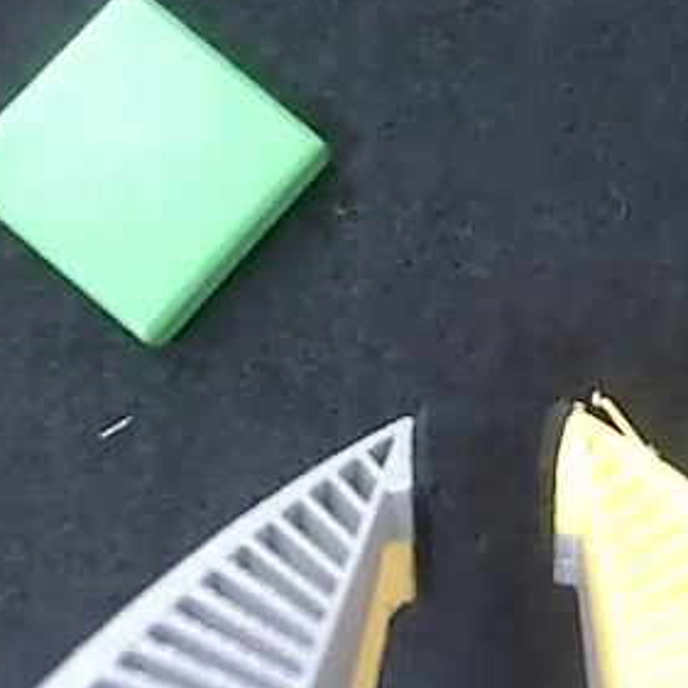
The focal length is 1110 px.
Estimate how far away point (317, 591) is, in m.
0.10
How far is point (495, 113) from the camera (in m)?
0.15
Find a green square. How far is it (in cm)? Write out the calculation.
Location: (138, 160)
Endpoints: (37, 74), (247, 254)
Span in pixels = sqrt((247 - 37)^2 + (254 - 74)^2) = 277 px
Actual span: about 3.5 cm
Depth = focal length * actual span / span in pixels = 1110 * 3.5 / 277 = 14.0 cm
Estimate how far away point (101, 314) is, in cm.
14.5
